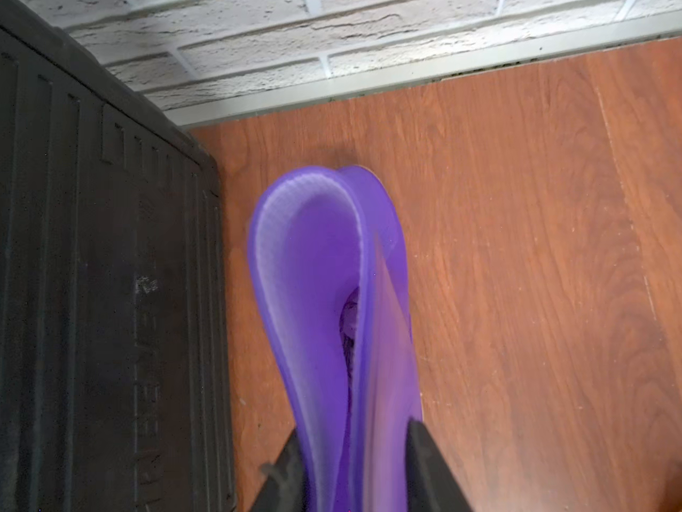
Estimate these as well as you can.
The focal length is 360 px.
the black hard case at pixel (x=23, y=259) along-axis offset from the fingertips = 8 cm.
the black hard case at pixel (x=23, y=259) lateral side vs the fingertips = Left.
